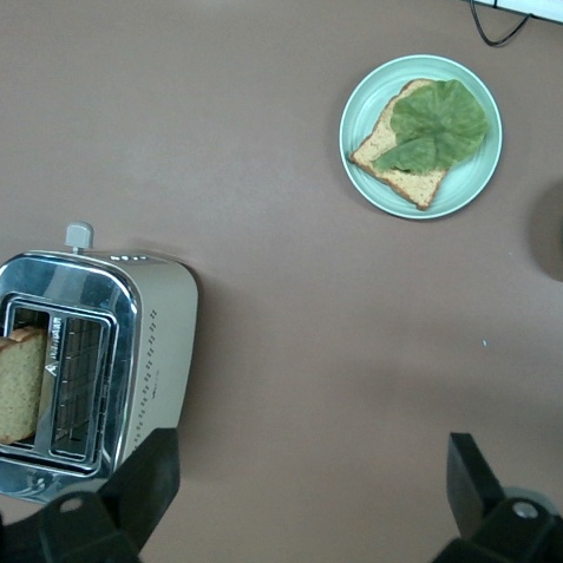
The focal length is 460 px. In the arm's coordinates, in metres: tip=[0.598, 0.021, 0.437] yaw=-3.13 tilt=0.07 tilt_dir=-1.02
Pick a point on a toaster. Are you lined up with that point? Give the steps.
Toaster: pixel (117, 312)
Going straight down, the gripper lands at: (348, 323)
Offset right in the image ≈ -0.214 m
Offset up in the image ≈ 0.033 m
Image right, in the arm's axes = (cos(yaw), sin(yaw)) = (cos(-3.13), sin(-3.13)) = (-1.000, -0.012)
Image up, in the arm's axes = (-sin(yaw), cos(yaw)) = (0.012, -1.000)
Move = offset right × image right + offset up × image up = -0.214 × (-1.000, -0.012) + 0.033 × (0.012, -1.000) = (0.214, -0.030) m
Goal = tip + move = (0.598, 0.021) + (0.214, -0.030) = (0.812, -0.009) m
Length of the move = √(0.214² + (-0.030)²) = 0.216 m
Lined up (within 0.02 m)? 0.216 ≥ 0.02, so no
